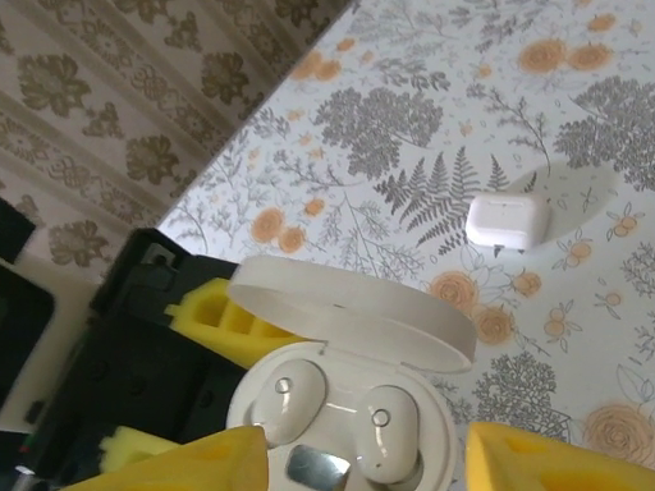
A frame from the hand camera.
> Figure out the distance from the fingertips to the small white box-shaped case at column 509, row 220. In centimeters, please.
30.4 centimeters.
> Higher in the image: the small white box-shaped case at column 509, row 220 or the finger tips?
The small white box-shaped case at column 509, row 220.
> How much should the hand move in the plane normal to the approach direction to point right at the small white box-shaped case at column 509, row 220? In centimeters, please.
Right: 11.1 centimeters and down: 6.0 centimeters.
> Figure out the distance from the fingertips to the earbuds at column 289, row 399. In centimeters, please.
3.4 centimeters.
